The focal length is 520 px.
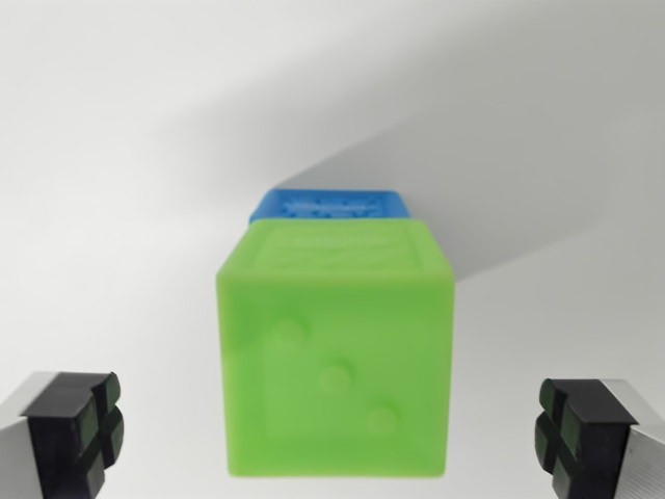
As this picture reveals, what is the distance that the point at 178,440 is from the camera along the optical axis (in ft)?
0.819

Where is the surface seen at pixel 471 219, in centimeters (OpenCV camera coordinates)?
(5.4, -1.3, 21.8)

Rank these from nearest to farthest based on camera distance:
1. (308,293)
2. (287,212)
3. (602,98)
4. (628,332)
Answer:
(308,293) → (287,212) → (602,98) → (628,332)

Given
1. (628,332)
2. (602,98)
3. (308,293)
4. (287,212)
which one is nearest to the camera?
(308,293)

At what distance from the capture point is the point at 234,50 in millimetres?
199

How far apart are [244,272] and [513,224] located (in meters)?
0.137

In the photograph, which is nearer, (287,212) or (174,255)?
(287,212)

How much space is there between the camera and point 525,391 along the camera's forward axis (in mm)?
241

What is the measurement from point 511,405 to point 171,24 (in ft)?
0.705

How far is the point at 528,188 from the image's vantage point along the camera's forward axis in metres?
0.214

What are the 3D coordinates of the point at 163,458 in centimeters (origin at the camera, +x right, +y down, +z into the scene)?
(-8.4, 9.9, 25.3)

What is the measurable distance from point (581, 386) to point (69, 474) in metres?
0.094

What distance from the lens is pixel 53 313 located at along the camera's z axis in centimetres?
23.1

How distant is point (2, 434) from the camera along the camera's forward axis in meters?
0.083

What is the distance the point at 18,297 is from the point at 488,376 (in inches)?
8.27

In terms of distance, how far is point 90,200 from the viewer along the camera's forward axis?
8.52 inches

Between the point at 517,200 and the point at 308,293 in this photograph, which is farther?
the point at 517,200

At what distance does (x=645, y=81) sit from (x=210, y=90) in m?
0.166

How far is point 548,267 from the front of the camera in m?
0.223

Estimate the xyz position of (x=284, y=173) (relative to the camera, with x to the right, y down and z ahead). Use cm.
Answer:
(-2.3, -3.2, 21.2)

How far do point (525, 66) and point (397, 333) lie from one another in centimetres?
13.2

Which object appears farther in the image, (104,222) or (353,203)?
(104,222)

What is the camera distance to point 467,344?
0.234m
